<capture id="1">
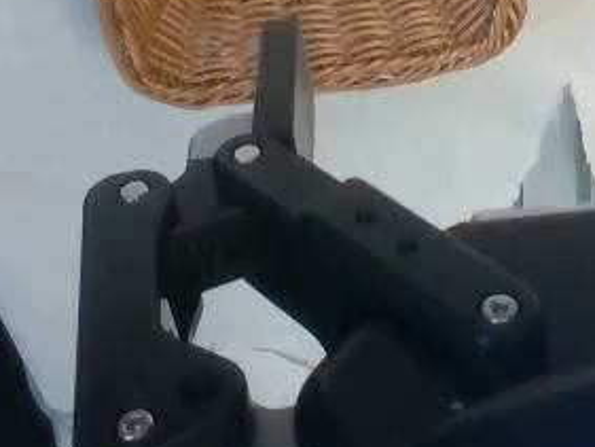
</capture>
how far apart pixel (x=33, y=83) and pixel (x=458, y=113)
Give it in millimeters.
234
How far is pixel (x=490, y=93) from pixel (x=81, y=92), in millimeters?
224
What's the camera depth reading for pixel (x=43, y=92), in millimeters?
715
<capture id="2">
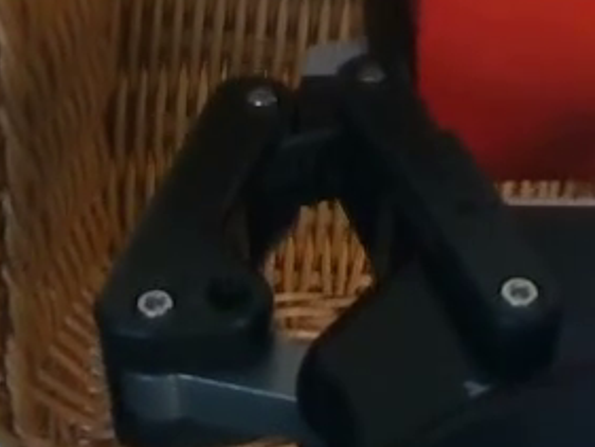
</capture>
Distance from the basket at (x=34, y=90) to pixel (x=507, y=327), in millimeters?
190
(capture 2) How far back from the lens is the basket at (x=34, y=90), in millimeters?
300
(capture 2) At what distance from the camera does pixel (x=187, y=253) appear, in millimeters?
161
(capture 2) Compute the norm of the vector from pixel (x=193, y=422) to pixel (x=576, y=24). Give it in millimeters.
86
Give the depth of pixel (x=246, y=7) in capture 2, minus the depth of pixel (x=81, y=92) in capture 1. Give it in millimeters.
-377
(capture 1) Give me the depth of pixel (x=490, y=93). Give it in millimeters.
696
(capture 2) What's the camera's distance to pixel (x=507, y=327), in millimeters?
133
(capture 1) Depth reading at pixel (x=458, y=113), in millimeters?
708
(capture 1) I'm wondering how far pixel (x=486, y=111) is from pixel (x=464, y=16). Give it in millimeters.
116
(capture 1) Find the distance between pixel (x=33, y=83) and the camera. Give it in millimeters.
712
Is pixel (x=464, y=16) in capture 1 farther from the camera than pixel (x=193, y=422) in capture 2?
yes
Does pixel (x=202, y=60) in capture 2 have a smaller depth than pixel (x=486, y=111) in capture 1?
yes
